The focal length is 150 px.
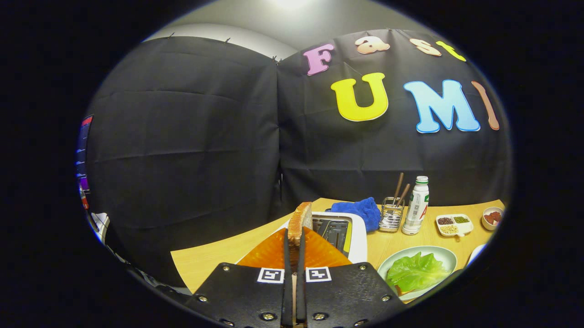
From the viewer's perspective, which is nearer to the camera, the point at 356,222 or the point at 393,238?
the point at 356,222

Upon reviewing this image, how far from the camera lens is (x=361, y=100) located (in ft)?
2.044

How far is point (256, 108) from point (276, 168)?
1.587 ft

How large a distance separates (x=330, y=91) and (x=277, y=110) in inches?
16.99

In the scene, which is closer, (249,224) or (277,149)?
(249,224)

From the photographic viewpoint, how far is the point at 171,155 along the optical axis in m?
0.497

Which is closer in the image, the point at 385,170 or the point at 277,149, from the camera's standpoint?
the point at 385,170

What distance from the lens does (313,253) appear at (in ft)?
0.294

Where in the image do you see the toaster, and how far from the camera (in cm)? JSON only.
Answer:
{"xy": [340, 230], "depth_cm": 18.3}

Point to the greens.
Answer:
[416, 271]

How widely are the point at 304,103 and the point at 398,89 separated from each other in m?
0.577

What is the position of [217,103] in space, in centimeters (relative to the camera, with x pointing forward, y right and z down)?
(65.4, -42.9, -41.7)

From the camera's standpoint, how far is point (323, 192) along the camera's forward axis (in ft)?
2.775

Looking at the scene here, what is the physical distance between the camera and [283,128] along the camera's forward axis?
3.310ft

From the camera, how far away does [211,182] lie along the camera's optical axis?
0.671m

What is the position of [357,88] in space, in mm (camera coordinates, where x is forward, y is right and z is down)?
(617, 318, -488)

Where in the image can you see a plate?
(445, 256)

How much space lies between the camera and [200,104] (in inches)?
22.67

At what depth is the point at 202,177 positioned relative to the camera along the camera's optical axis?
630 mm
